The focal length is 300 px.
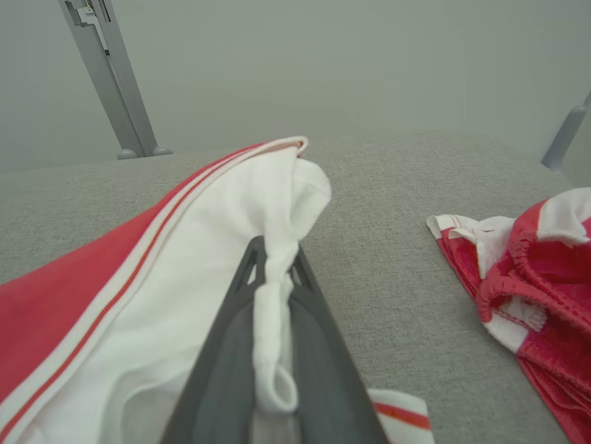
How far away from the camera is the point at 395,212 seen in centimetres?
24.7

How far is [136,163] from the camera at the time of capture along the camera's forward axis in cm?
32.5

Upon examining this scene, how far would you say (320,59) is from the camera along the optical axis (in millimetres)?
555

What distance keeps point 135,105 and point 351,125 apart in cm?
43.3

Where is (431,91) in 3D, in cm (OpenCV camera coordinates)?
(26.6, -25.8, 62.8)

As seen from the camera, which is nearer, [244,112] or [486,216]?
[486,216]

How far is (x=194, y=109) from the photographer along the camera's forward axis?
1.881ft

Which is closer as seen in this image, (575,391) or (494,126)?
(575,391)

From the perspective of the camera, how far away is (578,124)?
2.408ft

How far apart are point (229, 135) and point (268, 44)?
0.605 ft

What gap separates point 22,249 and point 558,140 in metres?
1.013

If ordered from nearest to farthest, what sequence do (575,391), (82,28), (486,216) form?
(575,391) → (486,216) → (82,28)

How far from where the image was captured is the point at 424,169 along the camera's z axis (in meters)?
0.299

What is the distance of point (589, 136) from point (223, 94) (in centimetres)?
85.4

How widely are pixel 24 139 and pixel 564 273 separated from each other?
807 mm

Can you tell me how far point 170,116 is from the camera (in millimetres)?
574

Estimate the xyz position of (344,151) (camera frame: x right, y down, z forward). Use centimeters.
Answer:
(5.1, -7.5, 33.0)

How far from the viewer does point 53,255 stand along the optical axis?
0.211m

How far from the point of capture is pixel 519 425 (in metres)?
0.144

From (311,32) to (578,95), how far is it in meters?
0.605

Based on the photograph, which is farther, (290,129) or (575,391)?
(290,129)

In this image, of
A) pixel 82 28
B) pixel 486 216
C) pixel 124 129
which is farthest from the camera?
pixel 124 129

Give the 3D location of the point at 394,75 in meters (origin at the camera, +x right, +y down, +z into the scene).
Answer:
(0.186, -0.277, 0.594)
